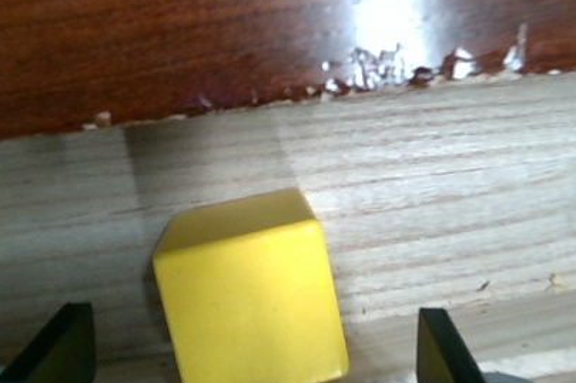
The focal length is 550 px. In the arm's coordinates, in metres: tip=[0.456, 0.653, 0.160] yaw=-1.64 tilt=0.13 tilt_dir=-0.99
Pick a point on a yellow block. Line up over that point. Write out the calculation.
Yellow block: at (241, 266)
Where the gripper would land: (260, 320)
Error right in the picture ~ -0.006 m
Error up in the picture ~ 0.017 m
Picture right, in the arm's axes = (cos(yaw), sin(yaw)) = (cos(-1.64), sin(-1.64)) = (-0.069, -0.998)
Picture up, in the arm's axes = (-sin(yaw), cos(yaw)) = (0.998, -0.069)
Move = error right * picture right + error up * picture up = -0.006 * (-0.069, -0.998) + 0.017 * (0.998, -0.069) = (0.017, 0.005) m
Goal = tip + move = (0.456, 0.653) + (0.017, 0.005) = (0.473, 0.658) m
Distance to move = sqrt(0.017**2 + 0.005**2) = 0.018 m
Already lined up (within 0.02 m)? 0.018 < 0.02, so yes
